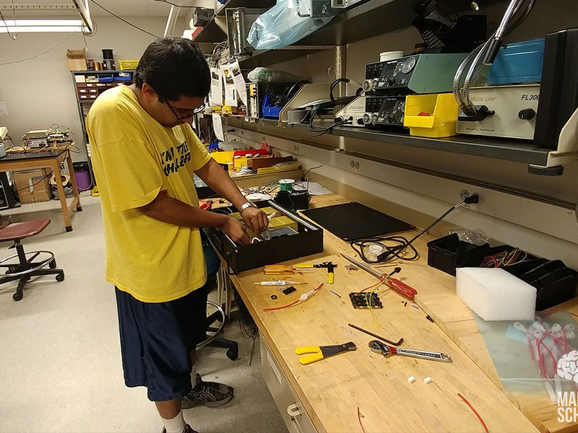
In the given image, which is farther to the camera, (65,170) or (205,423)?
(65,170)

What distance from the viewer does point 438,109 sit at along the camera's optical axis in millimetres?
967

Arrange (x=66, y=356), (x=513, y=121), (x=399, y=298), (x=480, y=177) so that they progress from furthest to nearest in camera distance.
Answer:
(x=66, y=356) → (x=480, y=177) → (x=399, y=298) → (x=513, y=121)

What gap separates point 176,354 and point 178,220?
48 cm

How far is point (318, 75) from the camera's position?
222 cm

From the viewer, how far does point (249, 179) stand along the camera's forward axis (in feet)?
7.64

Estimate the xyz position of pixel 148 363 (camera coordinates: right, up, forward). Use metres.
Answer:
(-0.49, -0.51, 1.22)

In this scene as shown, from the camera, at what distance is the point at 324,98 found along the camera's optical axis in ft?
6.14

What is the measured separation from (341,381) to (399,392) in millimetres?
115

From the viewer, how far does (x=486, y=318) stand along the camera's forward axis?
3.05 feet

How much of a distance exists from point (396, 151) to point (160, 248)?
1.12 metres

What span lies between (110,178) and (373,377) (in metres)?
0.85

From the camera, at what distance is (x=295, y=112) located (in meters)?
1.76

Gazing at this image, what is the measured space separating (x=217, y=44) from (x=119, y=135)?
8.95 feet

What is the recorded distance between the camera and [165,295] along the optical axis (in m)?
1.15

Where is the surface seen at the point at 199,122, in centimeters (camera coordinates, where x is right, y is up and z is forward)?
(-117, 122, 459)

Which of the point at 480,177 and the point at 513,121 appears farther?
the point at 480,177

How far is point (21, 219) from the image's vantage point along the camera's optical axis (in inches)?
176

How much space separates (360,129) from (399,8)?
15.2 inches

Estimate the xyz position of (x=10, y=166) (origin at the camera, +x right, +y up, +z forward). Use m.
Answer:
(-3.01, 0.54, 3.69)

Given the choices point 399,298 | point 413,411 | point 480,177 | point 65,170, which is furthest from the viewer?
point 65,170

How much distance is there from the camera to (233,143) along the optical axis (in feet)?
12.4

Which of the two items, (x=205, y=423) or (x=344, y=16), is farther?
(x=205, y=423)
